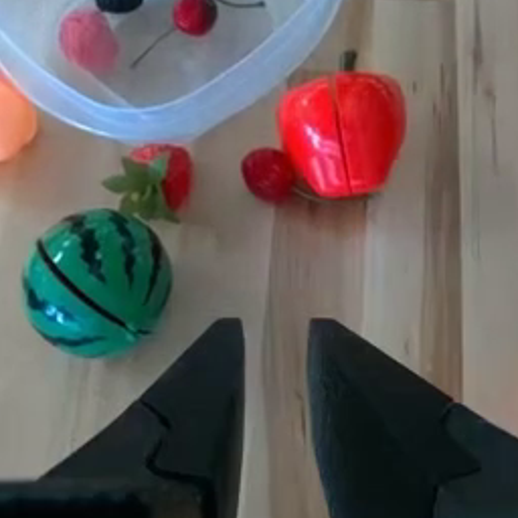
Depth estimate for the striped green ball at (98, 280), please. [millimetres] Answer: Depth: 251 mm.
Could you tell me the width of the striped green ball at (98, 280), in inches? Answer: I'd estimate 2.3 in.
